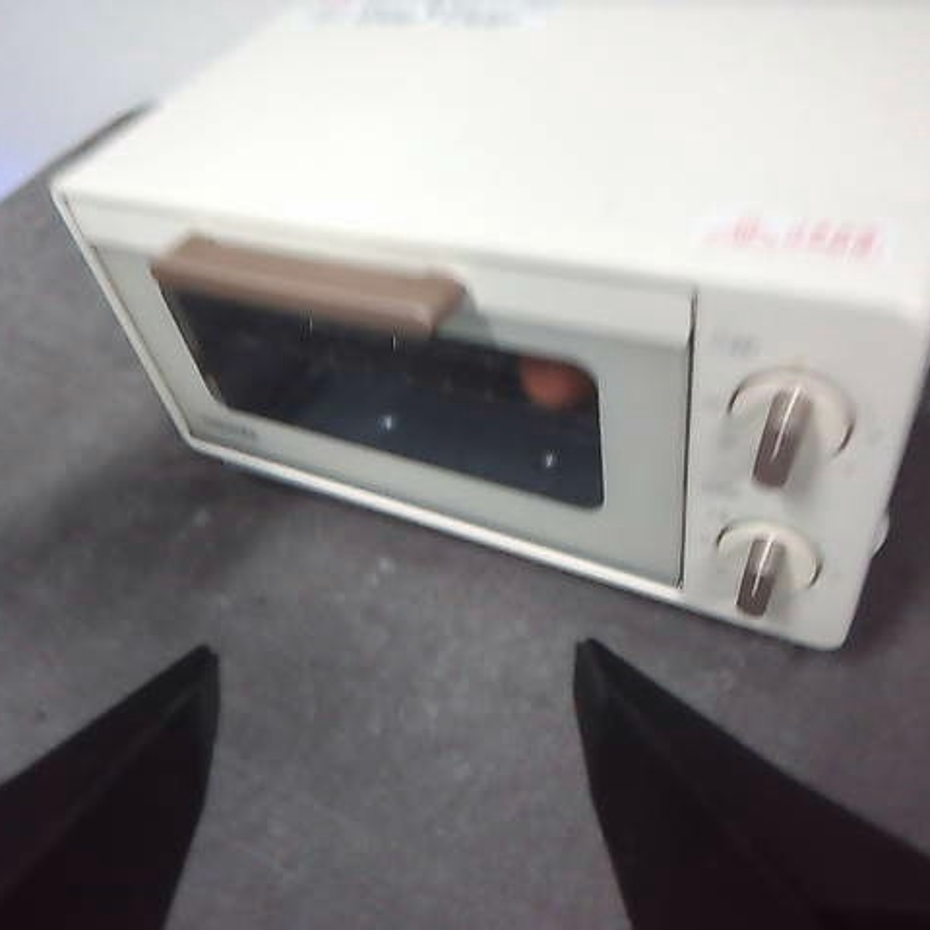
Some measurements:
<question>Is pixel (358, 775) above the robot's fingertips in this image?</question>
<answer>no</answer>
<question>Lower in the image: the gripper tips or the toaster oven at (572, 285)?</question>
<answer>the gripper tips</answer>
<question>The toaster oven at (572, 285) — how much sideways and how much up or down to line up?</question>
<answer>5.9 cm right / 2.2 cm up</answer>
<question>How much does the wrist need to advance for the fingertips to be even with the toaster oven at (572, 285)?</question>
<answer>roughly 18.6 cm</answer>
